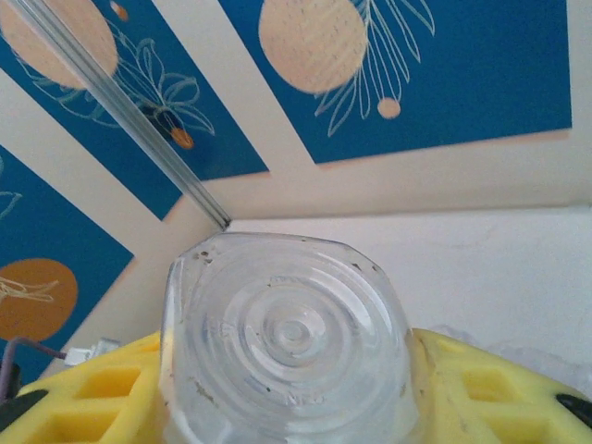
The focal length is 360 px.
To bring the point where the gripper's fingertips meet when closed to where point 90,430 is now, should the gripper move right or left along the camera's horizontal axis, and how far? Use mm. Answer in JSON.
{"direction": "left", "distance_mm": 35}

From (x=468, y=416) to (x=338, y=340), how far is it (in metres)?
0.03

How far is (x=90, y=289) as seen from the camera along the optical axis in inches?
30.64

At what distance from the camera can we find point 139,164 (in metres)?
0.87

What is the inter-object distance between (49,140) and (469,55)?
765mm

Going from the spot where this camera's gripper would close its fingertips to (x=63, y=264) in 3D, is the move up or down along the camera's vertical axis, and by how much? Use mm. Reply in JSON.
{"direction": "down", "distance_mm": 52}

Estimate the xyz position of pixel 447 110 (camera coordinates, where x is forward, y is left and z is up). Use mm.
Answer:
(527, -223, 163)

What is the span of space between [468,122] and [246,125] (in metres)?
0.41

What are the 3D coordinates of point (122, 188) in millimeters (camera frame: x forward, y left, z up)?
(840, 399, 79)

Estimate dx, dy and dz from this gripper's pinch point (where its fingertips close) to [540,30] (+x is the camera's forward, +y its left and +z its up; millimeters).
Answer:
(313, -277, 251)

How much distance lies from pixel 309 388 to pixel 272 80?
2.021 feet

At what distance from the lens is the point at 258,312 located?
3.16 inches

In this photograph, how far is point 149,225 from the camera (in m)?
0.89

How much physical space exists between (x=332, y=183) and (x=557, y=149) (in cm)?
38.4

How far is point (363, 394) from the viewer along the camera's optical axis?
0.07m

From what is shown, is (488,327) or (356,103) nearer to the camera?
(488,327)

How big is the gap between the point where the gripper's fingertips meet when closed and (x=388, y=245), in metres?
0.60

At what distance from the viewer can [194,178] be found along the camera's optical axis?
0.96 m

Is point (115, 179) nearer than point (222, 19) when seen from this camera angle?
No

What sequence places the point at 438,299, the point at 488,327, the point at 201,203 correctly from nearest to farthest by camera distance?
the point at 488,327, the point at 438,299, the point at 201,203

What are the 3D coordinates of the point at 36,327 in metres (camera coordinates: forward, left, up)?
(0.698, 0.500, -0.206)

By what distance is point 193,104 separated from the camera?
0.75 metres

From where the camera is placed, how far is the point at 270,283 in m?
0.09

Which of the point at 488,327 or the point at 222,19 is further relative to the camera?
the point at 222,19

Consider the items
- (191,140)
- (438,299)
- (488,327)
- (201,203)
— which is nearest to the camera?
(488,327)

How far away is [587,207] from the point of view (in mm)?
535

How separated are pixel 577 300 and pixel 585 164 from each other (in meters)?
0.19
